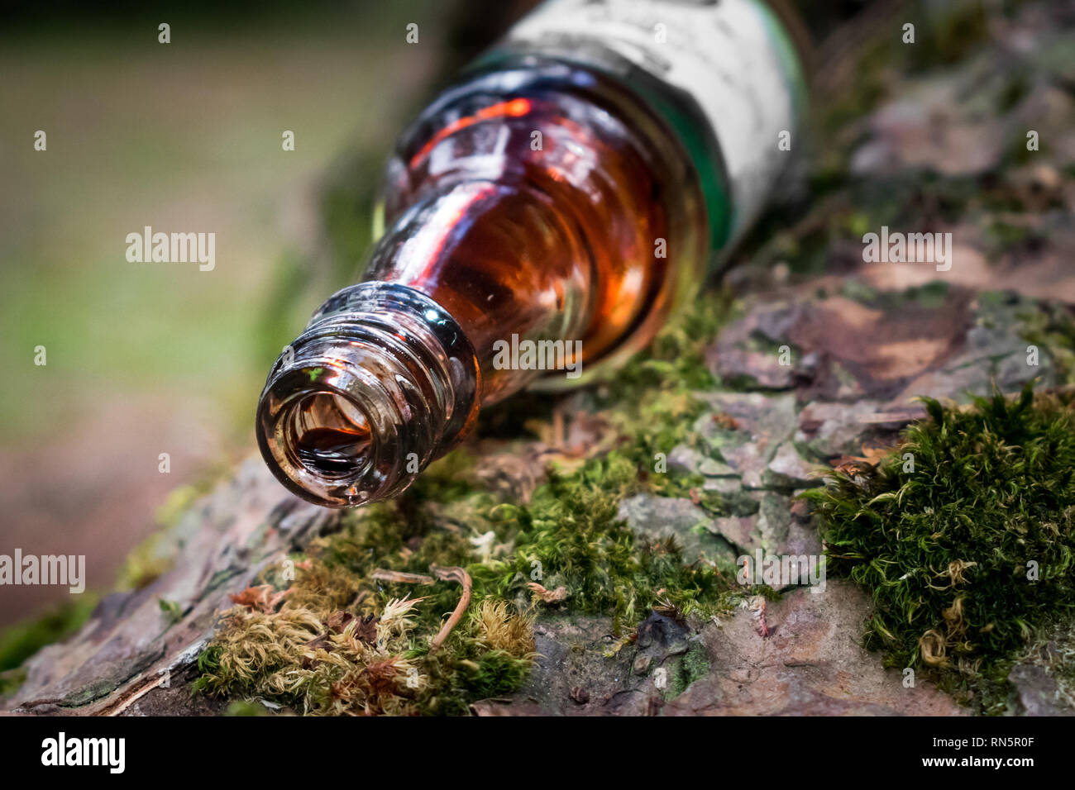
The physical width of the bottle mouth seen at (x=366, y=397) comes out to 1.9 cm.
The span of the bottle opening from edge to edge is 1.1 cm.
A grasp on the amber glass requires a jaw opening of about 3.6 cm.
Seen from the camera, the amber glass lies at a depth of 16.1 cm.
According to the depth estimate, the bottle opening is 15.3 cm from the camera.
